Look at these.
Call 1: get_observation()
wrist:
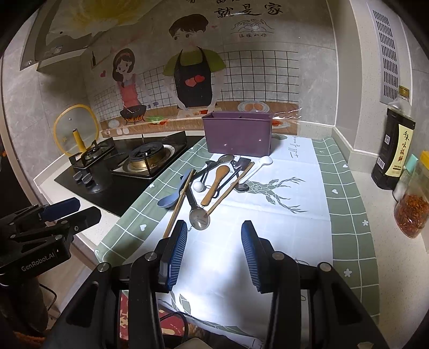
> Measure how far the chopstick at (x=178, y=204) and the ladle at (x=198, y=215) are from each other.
4.9 centimetres
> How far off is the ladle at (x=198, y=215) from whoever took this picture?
28.8 centimetres
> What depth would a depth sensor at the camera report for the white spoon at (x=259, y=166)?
39.2 centimetres
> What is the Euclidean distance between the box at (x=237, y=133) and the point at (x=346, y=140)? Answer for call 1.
33.1 centimetres
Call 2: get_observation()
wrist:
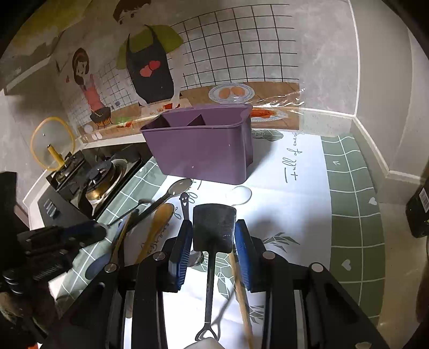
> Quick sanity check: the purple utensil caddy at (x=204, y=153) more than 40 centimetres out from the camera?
no
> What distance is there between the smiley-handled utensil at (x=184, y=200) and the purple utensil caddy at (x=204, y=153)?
8.5 centimetres
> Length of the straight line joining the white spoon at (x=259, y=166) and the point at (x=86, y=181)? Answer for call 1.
52.8 centimetres
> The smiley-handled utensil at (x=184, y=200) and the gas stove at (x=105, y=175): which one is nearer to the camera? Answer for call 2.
the smiley-handled utensil
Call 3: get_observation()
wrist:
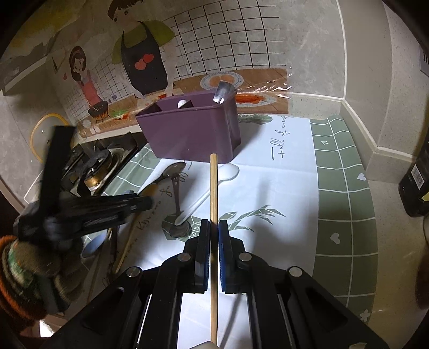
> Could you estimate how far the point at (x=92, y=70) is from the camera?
41.5 centimetres
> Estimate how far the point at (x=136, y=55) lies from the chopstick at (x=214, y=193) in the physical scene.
50.8 centimetres
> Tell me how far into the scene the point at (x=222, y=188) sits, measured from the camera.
24.4 centimetres
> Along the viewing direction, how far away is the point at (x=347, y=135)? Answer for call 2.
27.1 centimetres
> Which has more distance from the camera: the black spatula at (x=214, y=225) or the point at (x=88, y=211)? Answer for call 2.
the point at (x=88, y=211)
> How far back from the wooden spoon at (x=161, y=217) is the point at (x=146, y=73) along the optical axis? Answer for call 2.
12.7 centimetres
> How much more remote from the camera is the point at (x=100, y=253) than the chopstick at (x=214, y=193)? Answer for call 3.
7.4 centimetres
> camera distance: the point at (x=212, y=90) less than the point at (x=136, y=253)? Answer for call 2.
no
